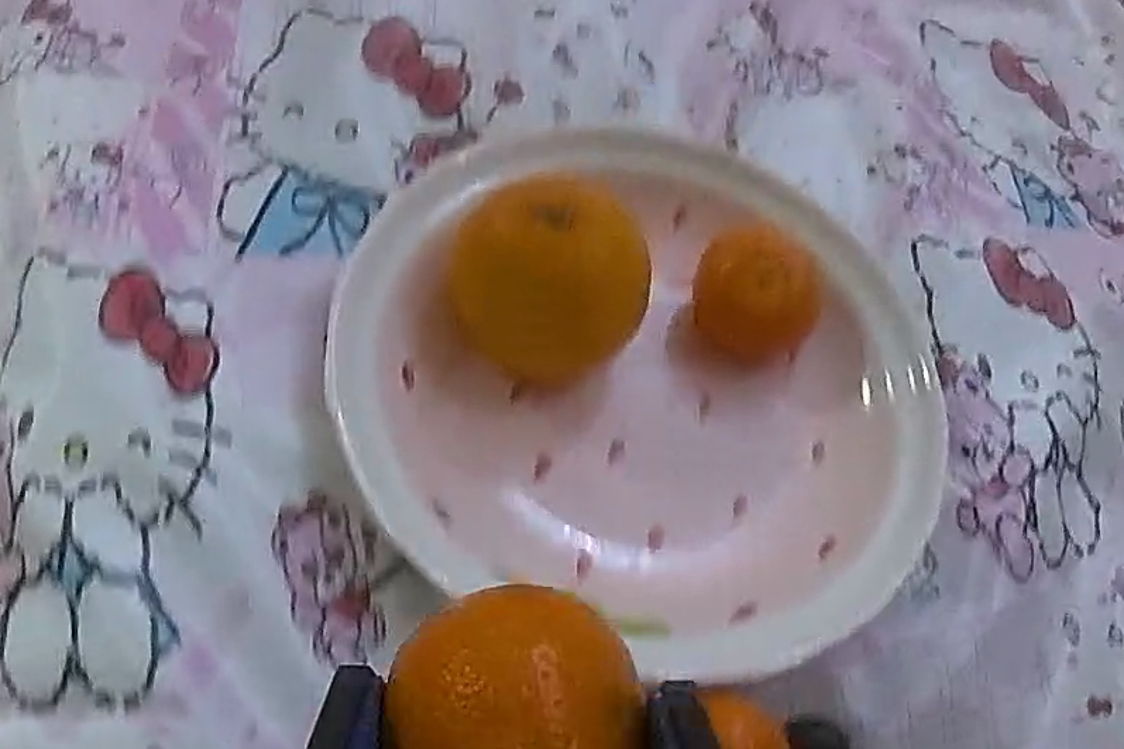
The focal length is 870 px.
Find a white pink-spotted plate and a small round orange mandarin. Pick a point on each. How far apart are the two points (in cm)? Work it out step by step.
White pink-spotted plate: pixel (911, 481), depth ≈ 26.2 cm
Small round orange mandarin: pixel (516, 728), depth ≈ 10.5 cm
Difference across the image ≈ 13.3 cm
Depth difference = 26.2 − 10.5 = 15.7 cm
Total distance = √(difference across the image² + depth difference²) = √(13.3² + 15.7²) = 20.6 cm
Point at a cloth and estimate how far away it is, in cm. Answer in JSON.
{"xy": [58, 284], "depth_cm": 23.5}
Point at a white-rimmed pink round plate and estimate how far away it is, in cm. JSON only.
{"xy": [791, 622], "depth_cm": 23.9}
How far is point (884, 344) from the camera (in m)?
0.284
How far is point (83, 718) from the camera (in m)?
0.199
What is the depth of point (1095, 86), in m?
0.371
